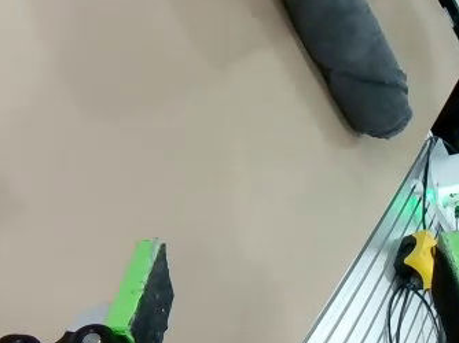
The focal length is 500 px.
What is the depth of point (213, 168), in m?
0.374
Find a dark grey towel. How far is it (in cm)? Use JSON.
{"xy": [333, 19], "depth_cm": 51.4}
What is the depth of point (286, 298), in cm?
38.3
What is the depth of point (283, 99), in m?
0.479
